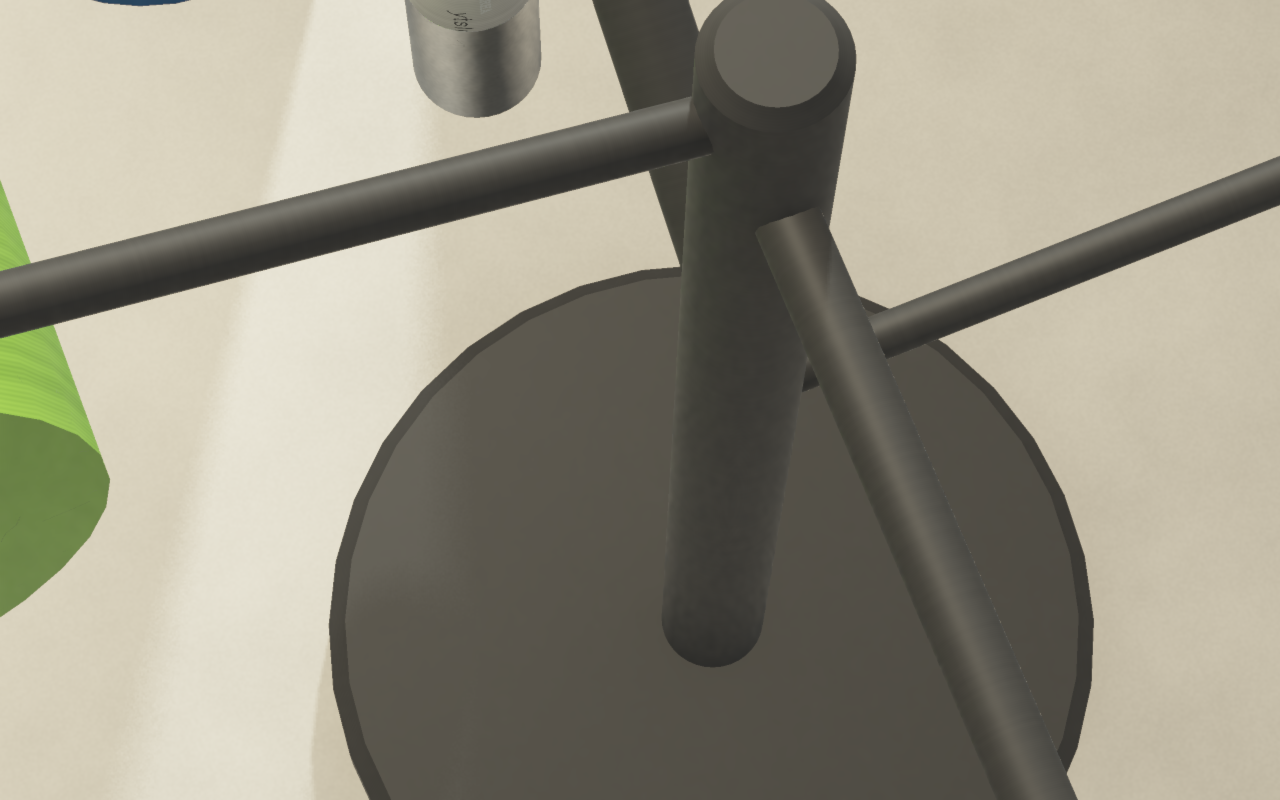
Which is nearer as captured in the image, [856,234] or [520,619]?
[520,619]

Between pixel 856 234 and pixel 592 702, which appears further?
pixel 856 234

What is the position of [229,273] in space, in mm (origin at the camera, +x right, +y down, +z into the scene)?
(-42, -13, 355)

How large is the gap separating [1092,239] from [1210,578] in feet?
0.483

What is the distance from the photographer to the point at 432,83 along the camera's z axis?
551 mm

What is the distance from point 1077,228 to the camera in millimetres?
619

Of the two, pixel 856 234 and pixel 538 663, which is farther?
pixel 856 234

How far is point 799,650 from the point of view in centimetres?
57.9

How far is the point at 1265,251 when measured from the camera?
0.618 metres

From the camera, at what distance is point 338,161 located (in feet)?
2.040

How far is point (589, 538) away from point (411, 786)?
2.04 inches

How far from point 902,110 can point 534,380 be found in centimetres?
8.8

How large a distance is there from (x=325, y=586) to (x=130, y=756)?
4.4 centimetres

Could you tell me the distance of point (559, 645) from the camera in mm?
579

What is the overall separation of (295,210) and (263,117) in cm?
27.2

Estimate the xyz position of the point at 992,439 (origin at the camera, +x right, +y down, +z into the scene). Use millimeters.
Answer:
(61, 7, 591)

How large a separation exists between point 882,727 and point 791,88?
23.3cm

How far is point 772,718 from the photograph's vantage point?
575 millimetres

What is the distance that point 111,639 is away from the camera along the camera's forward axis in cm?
59.3

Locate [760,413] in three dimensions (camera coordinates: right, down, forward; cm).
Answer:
(1.6, 0.2, 45.1)

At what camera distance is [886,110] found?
62.6 centimetres
